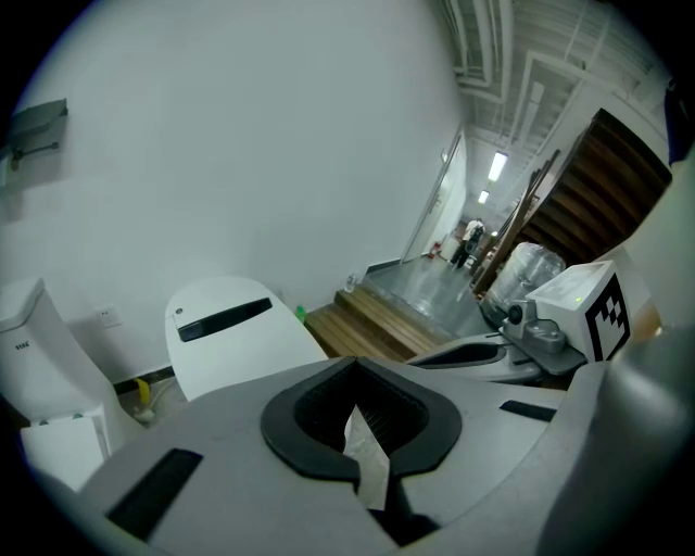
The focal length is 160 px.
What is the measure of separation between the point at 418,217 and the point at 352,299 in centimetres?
145.4

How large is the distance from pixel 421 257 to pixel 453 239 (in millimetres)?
1748

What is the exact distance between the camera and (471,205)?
4.033 metres

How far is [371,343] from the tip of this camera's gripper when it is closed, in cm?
111.7

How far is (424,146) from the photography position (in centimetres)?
117.0

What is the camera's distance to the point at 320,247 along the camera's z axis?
0.938 m

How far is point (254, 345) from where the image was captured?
0.419 metres

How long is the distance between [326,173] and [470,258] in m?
4.660

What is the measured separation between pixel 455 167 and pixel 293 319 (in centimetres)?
304.3

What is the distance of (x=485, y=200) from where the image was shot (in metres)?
3.753

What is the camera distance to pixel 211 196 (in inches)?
15.44

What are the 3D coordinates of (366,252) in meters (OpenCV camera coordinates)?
(0.127, -0.222, 1.405)

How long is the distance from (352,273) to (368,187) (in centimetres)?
69.7

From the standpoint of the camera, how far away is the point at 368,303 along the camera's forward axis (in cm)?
138.9

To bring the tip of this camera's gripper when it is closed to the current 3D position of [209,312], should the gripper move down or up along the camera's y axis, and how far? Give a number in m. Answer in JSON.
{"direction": "down", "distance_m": 0.047}

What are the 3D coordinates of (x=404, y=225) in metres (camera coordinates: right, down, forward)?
(0.594, -0.596, 1.759)

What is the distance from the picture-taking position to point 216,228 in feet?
1.506

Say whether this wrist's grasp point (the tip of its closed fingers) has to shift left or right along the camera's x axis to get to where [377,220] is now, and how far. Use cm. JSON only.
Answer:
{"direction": "right", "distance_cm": 19.5}

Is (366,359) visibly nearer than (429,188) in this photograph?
Yes

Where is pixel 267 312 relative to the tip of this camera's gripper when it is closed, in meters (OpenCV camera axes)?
(-0.295, 0.064, 0.410)

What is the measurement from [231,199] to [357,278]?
1212 millimetres

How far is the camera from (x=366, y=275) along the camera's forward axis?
5.378ft

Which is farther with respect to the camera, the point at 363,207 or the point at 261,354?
the point at 363,207

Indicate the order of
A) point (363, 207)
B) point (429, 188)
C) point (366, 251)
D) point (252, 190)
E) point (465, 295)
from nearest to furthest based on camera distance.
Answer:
point (252, 190), point (363, 207), point (366, 251), point (429, 188), point (465, 295)

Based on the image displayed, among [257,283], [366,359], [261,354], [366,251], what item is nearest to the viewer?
[366,359]

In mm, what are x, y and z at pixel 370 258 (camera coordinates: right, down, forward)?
(180, -181, 1538)
